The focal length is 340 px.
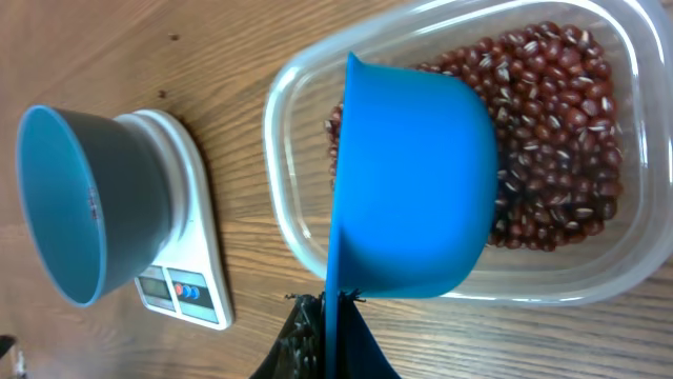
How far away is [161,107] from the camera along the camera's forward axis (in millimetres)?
353

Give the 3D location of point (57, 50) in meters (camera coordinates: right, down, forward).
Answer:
(-0.386, -0.192, 0.471)

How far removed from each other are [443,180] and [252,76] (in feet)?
0.71

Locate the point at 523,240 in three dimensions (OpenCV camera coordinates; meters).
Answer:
(0.080, 0.022, 0.144)

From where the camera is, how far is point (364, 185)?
0.322ft

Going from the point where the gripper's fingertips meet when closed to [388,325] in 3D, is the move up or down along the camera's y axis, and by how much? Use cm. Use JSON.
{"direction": "down", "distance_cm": 6.2}

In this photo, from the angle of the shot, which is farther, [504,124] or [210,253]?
[210,253]

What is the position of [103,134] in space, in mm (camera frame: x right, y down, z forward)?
(-175, -41, 257)

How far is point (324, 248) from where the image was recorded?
0.18 metres

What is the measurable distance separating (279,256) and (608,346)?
0.22 metres

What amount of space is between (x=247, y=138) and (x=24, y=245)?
0.71 meters

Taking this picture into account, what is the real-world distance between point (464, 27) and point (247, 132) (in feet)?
0.65

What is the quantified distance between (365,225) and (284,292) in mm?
216

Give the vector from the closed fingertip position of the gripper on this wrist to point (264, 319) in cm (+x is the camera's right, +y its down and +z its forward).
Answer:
(-6.3, 8.6, 21.8)

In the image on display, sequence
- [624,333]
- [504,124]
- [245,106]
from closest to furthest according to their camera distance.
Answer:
1. [504,124]
2. [624,333]
3. [245,106]

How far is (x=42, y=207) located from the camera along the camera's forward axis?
33.0 centimetres

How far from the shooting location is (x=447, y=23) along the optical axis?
0.429 feet

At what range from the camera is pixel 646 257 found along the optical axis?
0.330 feet

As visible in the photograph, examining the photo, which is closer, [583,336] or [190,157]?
[583,336]

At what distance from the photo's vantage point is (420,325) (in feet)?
0.74

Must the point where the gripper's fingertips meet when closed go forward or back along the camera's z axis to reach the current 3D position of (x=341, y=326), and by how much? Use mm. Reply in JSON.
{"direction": "back", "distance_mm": 23}

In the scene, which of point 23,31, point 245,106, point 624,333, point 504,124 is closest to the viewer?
point 504,124

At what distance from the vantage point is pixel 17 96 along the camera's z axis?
0.59m

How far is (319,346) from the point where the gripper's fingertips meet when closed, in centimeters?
3.0

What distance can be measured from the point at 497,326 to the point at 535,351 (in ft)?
0.07

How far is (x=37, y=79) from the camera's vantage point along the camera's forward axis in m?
0.53

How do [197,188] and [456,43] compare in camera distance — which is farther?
[197,188]
